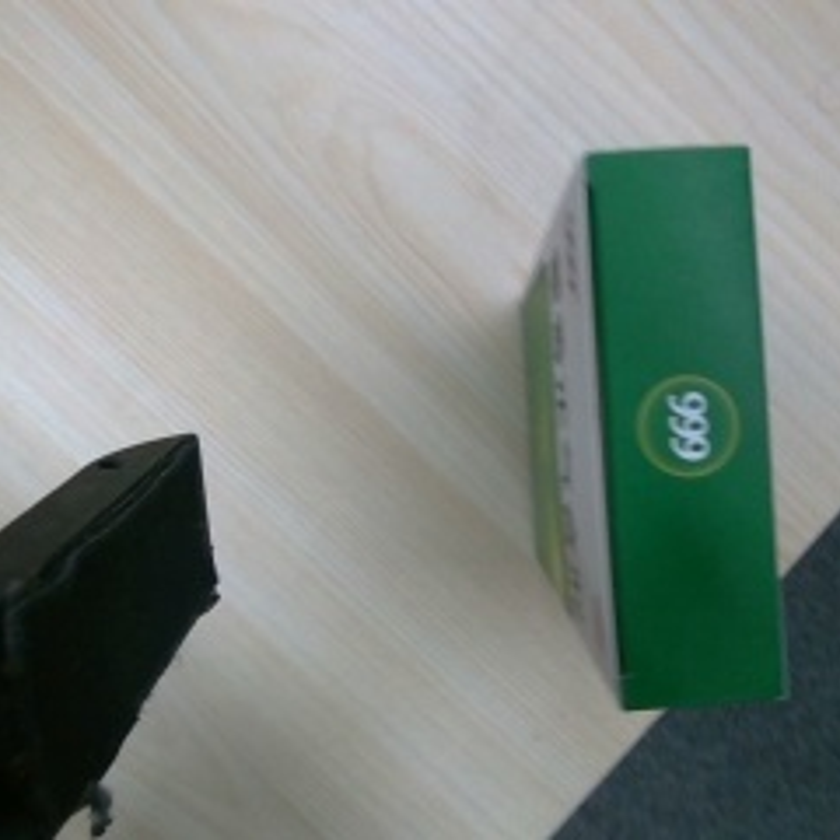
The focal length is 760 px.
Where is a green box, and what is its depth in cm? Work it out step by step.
Location: (642, 299)
Edges: (629, 151), (669, 706)
Size in the image = √((669 - 629)² + (706 - 151)²) = 556 px
True size ≈ 8.9 cm
Depth = focal length · true size / size in the image = 760 · 8.9 / 556 = 12.2 cm
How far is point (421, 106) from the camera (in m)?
0.262
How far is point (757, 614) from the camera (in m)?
0.123
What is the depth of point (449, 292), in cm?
26.2
